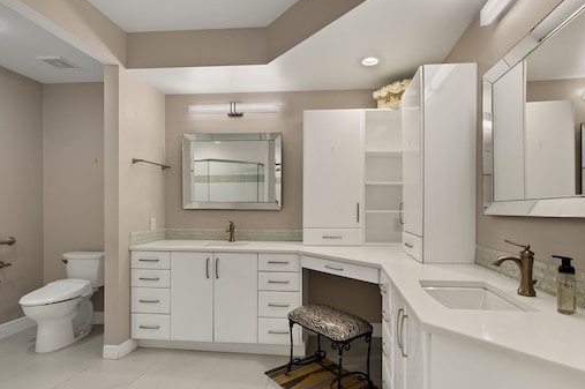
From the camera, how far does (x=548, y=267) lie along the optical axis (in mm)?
1223

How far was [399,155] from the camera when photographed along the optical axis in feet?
9.31

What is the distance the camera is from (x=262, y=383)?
2100 millimetres

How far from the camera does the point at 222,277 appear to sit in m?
2.56

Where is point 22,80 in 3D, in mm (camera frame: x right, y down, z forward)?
(-2729, -1149, 3321)

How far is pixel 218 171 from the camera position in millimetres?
3192

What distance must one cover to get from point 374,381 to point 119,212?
2410mm

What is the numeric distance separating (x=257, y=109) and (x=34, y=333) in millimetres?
3145

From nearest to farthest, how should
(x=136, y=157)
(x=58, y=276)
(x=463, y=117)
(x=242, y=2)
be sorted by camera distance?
(x=463, y=117), (x=242, y=2), (x=136, y=157), (x=58, y=276)

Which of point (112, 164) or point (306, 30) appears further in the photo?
point (112, 164)

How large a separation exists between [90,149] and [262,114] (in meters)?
1.90

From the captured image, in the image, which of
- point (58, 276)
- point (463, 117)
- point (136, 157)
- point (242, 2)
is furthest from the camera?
point (58, 276)

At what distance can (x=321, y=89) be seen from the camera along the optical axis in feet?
10.2

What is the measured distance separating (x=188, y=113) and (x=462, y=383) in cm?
327

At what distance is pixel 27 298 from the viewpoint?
2562mm

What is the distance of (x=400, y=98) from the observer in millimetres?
2669

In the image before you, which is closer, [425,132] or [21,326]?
[425,132]

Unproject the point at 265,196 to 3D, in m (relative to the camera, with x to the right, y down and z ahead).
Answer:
(-0.26, 0.03, 3.11)

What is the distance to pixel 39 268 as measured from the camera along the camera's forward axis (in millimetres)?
3372

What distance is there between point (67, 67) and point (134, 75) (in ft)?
2.74

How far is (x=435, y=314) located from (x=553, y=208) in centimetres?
71

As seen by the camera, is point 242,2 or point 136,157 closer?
point 242,2

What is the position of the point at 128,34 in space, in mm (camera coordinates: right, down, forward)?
(-1403, -1379, 2782)
